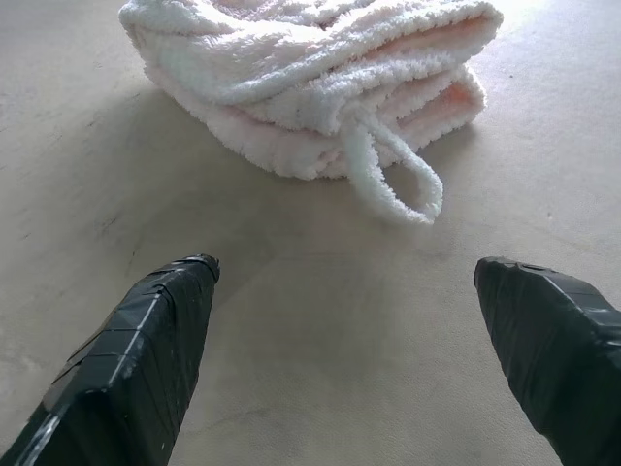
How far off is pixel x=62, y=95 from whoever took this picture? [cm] 20.5
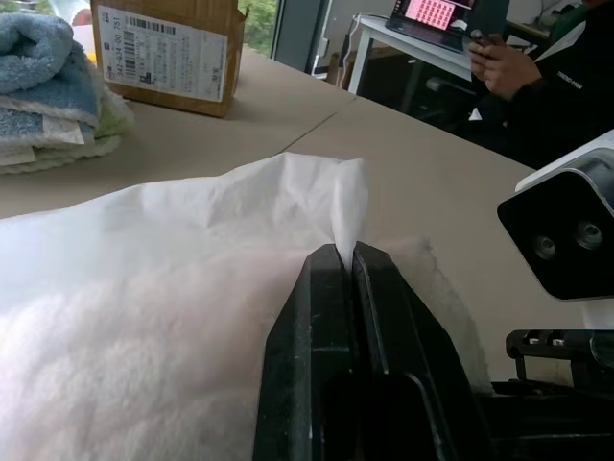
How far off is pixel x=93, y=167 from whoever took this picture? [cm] 32.6
